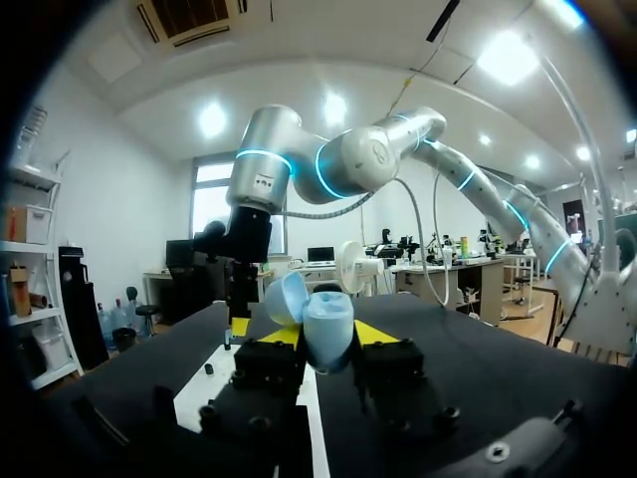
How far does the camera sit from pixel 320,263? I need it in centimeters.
234.6 cm
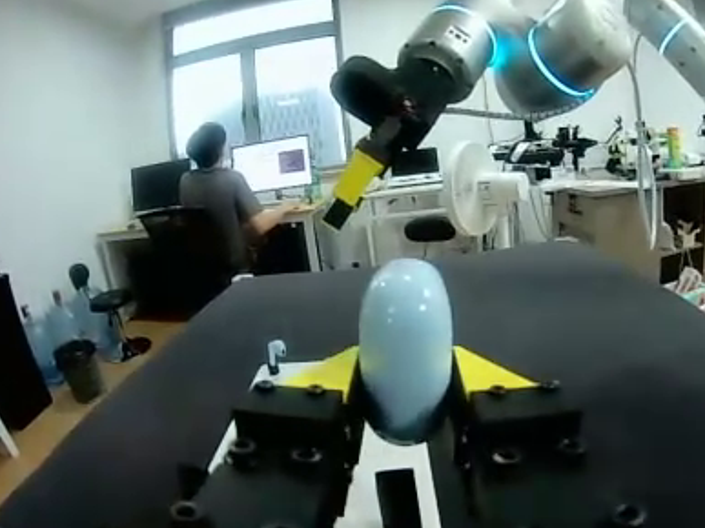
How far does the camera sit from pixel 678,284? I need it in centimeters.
118.0 cm
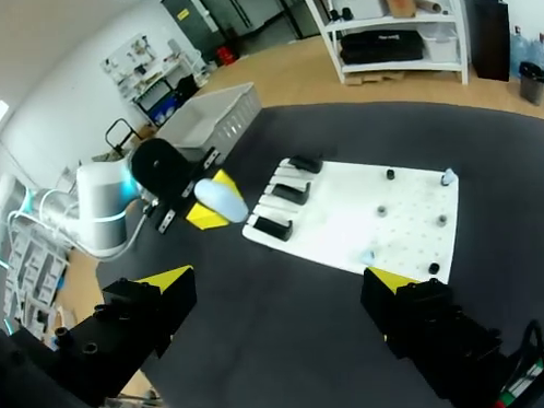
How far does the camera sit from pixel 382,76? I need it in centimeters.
158.5 cm
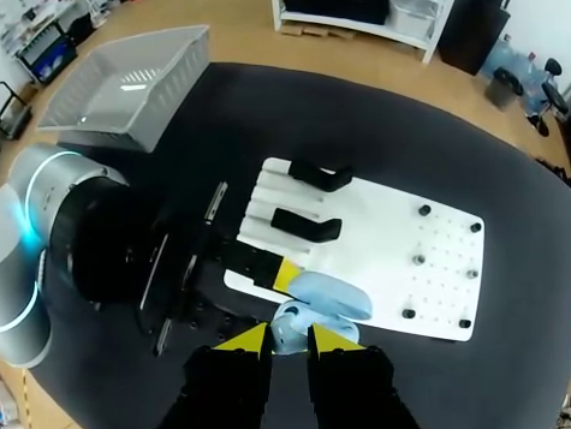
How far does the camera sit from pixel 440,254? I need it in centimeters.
25.4 cm
